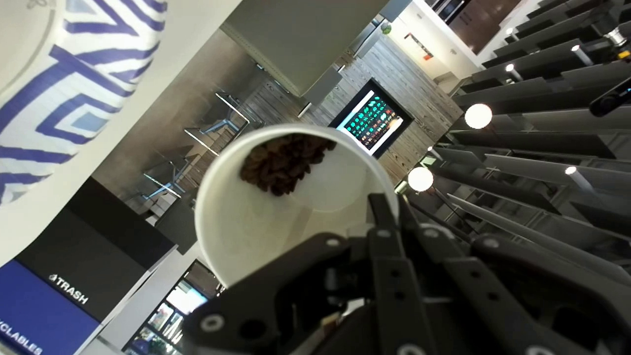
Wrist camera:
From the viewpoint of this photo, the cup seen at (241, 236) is 0.19 metres away.
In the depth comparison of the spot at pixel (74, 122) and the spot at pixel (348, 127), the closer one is the spot at pixel (74, 122).
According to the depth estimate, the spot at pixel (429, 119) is 4.80 metres from the camera.
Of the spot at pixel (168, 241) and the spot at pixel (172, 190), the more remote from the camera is the spot at pixel (172, 190).
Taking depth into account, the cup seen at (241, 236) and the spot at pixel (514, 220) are 3.83 metres apart.
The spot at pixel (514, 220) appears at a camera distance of 3.48 metres.
